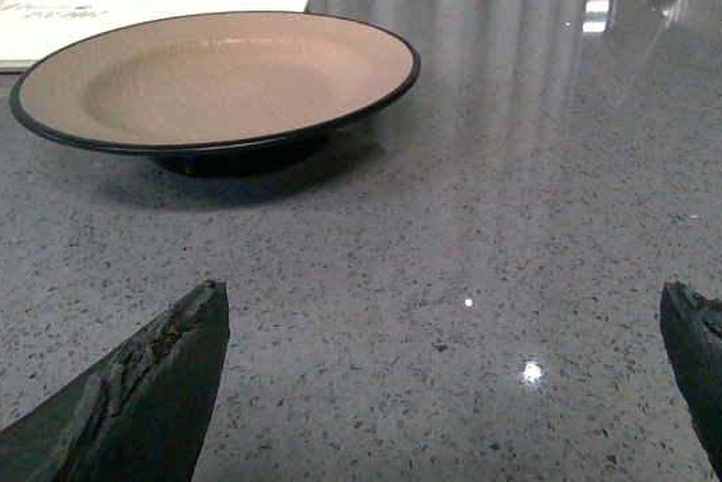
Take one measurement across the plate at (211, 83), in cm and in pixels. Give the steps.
True span: about 21.3 cm
Opposite edges: (11, 97), (418, 68)
Span in pixels = sqrt((418 - 11)^2 + (97 - 68)^2) = 408 px
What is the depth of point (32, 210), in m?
0.266
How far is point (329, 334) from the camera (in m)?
0.195
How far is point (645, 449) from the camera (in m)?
0.156
